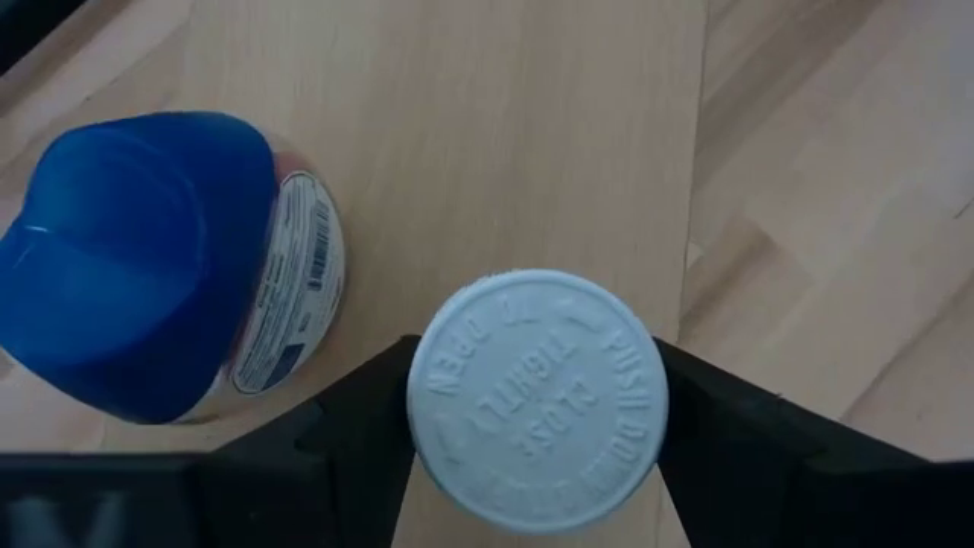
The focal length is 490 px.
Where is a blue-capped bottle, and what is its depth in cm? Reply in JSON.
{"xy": [131, 267], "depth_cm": 8.6}
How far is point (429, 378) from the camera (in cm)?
8.6
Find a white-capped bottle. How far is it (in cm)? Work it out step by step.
Pixel: (536, 399)
Edges: (407, 401), (667, 401)
Span in the image = 667 - 407 = 260 px
Actual span ≈ 4.5 cm
Depth = focal length · actual span / span in the image = 490 · 4.5 / 260 = 8.5 cm
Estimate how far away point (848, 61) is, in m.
0.232
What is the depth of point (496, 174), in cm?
17.9
